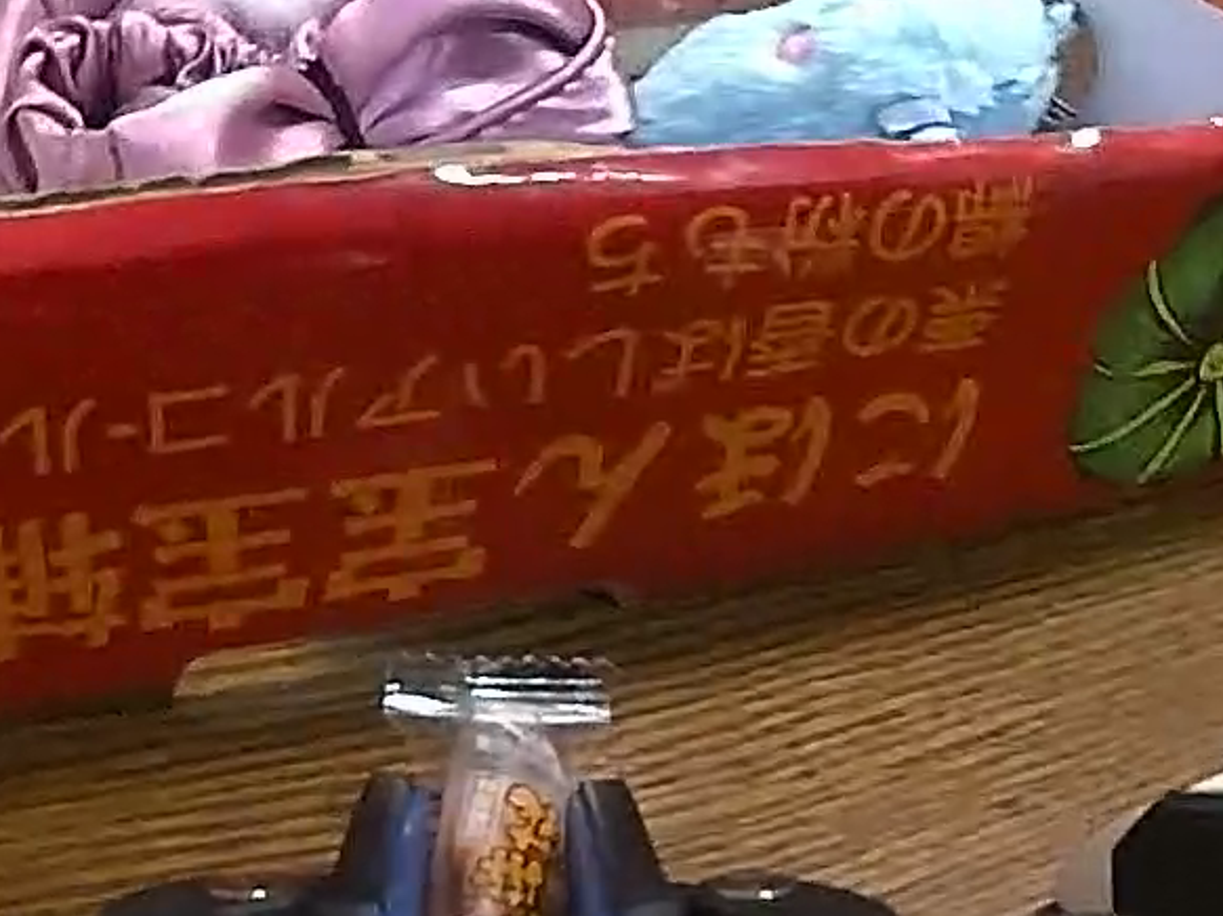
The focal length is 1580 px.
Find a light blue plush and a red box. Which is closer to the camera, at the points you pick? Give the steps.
Light blue plush: at (910, 53), depth ≈ 26.1 cm
Red box: at (1, 450), depth ≈ 16.1 cm
Compare the depths: 16.1 < 26.1
Answer: red box
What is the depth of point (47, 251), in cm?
15.0
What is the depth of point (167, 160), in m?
0.236
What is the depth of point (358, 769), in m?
0.186
